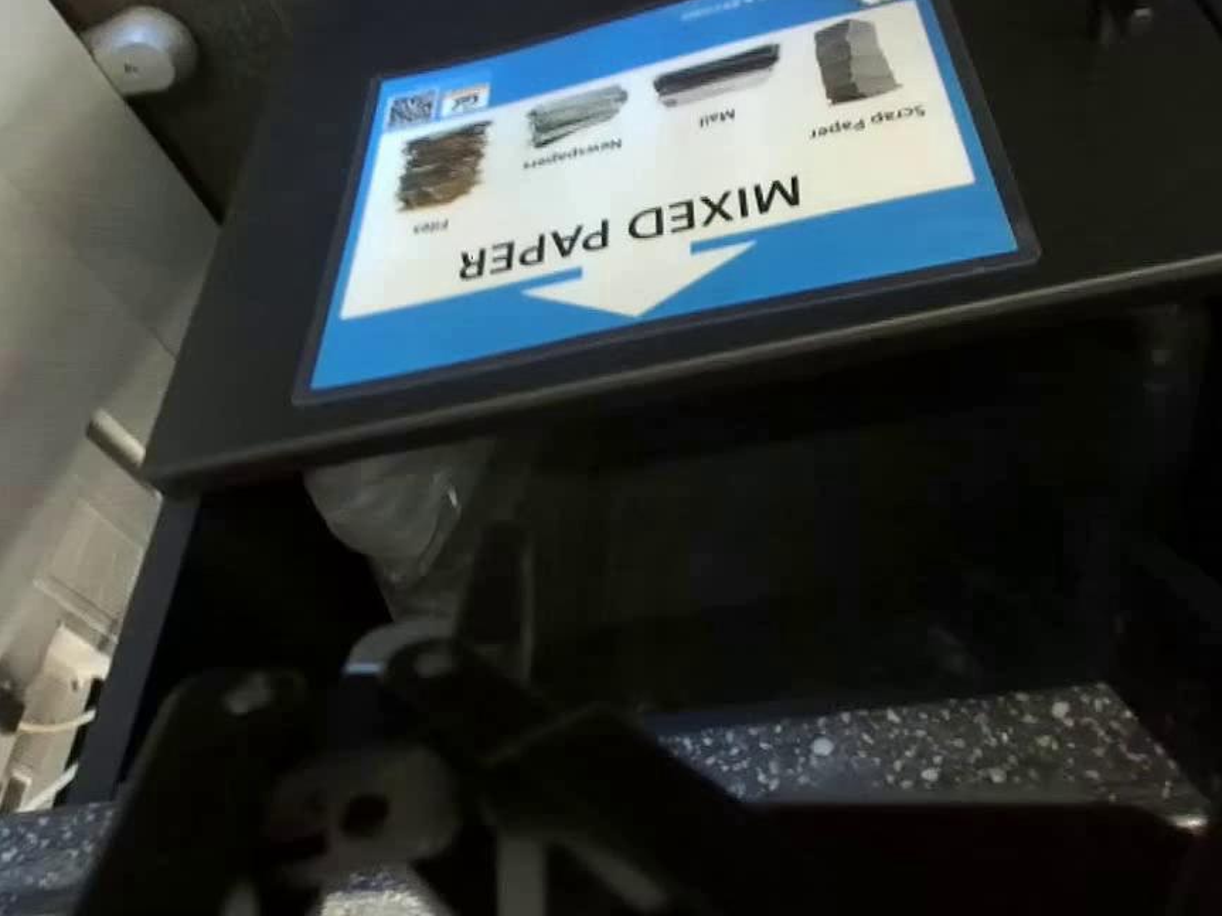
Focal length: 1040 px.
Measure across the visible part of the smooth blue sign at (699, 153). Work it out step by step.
Real size ≈ 28.1 cm
Endpoints: (347, 223), (968, 101)
Size in the image = √((968 - 347)² + (223 - 101)²) = 633 px
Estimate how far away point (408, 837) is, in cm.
11.5
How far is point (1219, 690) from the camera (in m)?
0.126
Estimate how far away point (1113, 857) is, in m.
0.089
